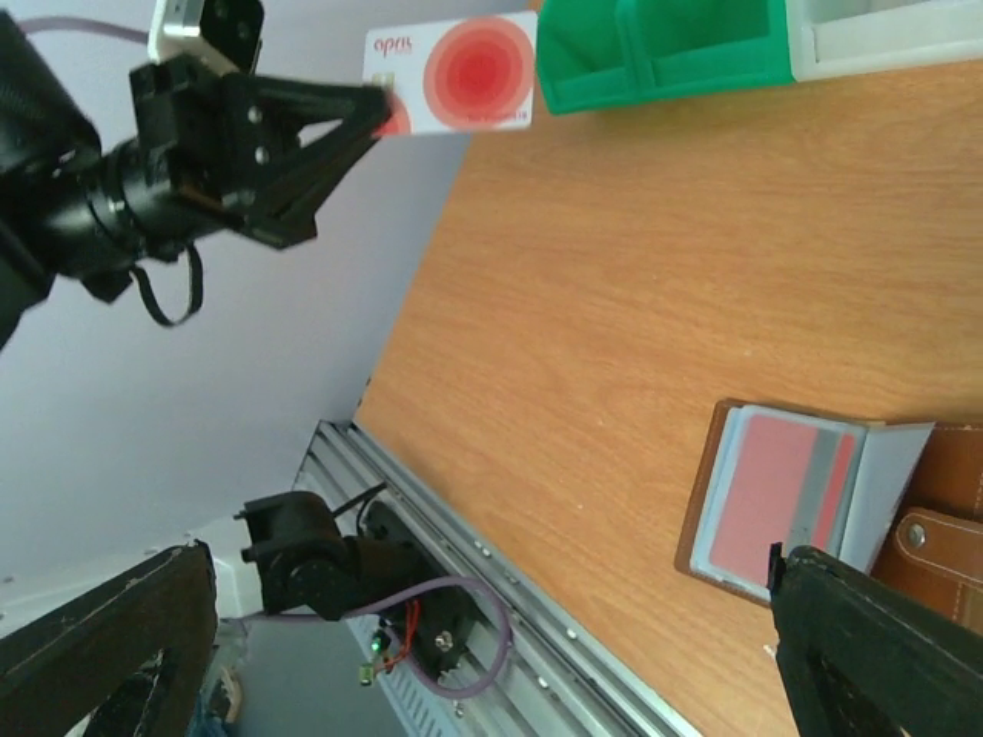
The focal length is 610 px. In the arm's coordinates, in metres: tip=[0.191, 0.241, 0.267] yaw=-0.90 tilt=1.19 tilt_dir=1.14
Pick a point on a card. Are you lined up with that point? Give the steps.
Card: pixel (455, 76)
Spot straight below the gripper: (969, 658)
Error right in the picture ≈ -0.067 m
Error up in the picture ≈ 0.233 m
Picture right, in the arm's axes = (cos(yaw), sin(yaw)) = (cos(-0.90), sin(-0.90)) = (0.622, -0.783)
Picture up, in the arm's axes = (-sin(yaw), cos(yaw)) = (0.783, 0.622)
Move = error right * picture right + error up * picture up = -0.067 * (0.622, -0.783) + 0.233 * (0.783, 0.622) = (0.141, 0.197) m
New position = tip + move = (0.191, 0.241) + (0.141, 0.197) = (0.332, 0.438) m
Length of the move = sqrt(0.141^2 + 0.197^2) = 0.242 m
Lined up (within 0.02 m)? 0.242 >= 0.02, so no
